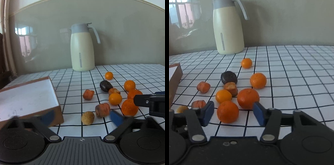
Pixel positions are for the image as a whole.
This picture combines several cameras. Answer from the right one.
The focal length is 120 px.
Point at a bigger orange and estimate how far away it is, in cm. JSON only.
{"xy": [248, 98], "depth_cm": 21.1}
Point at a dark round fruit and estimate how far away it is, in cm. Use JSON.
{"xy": [229, 77], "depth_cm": 30.4}
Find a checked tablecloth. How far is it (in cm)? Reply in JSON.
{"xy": [309, 79], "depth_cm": 27.9}
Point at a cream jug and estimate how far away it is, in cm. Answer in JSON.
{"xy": [228, 27], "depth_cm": 48.5}
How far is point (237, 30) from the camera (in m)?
0.502
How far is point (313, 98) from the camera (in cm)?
21.3
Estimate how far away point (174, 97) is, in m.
0.298
